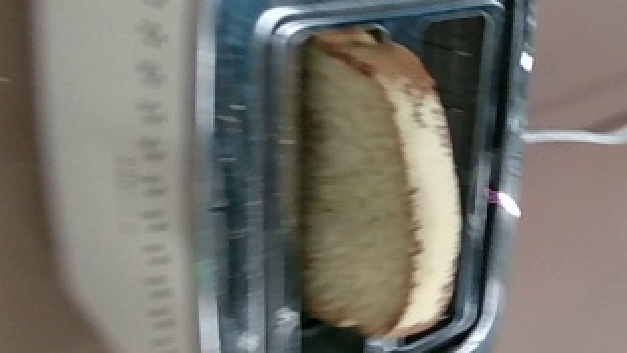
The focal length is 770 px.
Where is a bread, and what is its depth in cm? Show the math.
Location: (373, 184)
Opposite edges: (372, 25), (385, 340)
Apparent size = sqrt((385 - 372)**2 + (340 - 25)**2) = 315 px
Real size ~ 10.6 cm
Distance = focal length * real size / apparent size = 770 * 10.6 / 315 = 25.9 cm
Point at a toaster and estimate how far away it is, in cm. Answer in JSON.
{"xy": [170, 221], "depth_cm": 25.2}
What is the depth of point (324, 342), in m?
0.289
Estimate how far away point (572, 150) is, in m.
0.676
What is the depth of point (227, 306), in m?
0.250
